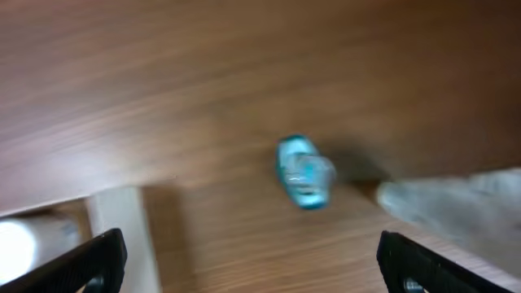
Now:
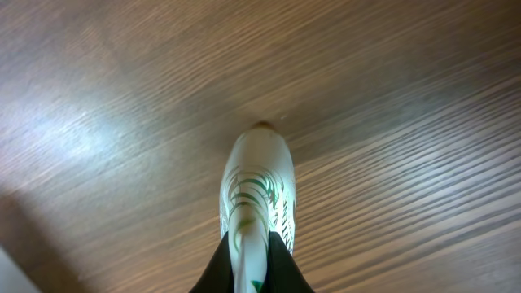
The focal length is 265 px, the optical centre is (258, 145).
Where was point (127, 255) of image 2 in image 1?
[242, 259]
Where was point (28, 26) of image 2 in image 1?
[240, 89]
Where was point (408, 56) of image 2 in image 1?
[467, 156]
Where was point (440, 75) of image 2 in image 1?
[486, 172]
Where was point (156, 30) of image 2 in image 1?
[318, 108]
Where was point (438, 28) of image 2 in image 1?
[485, 144]
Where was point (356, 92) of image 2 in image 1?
[434, 171]
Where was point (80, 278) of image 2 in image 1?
[193, 273]
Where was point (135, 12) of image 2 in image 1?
[308, 96]
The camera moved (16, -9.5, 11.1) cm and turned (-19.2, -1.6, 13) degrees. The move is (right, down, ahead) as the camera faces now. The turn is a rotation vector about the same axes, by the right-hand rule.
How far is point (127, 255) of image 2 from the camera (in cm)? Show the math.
Match in image 1: (242, 259)
Lens distortion: small
With the camera's turn undone = (242, 259) rotated by (19.2, 1.6, -13) degrees = (265, 164)
Disparity in x = 265 − 127 = 138 px
Pixels from centre = 265 − 258 = 7 px
Depth = (focal length × move right − pixels from centre × move ahead) ÷ disparity = (265 × 16 − 7 × 11.1) ÷ 138 = (4240 − 77.7) ÷ 138 = 4162.3 ÷ 138 = 30.2 cm
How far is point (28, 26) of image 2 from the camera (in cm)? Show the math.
Match in image 1: (240, 89)
Lens distortion: small
With the camera's turn undone = (240, 89) rotated by (19.2, 1.6, -13) degrees = (221, -8)
Disparity in x = 221 − 28 = 193 px
Pixels from centre = 221 − 258 = -37 px
Depth = (focal length × move right − pixels from centre × move ahead) ÷ disparity = (265 × 16 − (-37) × 11.1) ÷ 193 = (4240 − (-410.7)) ÷ 193 = 4650.7 ÷ 193 = 24.1 cm
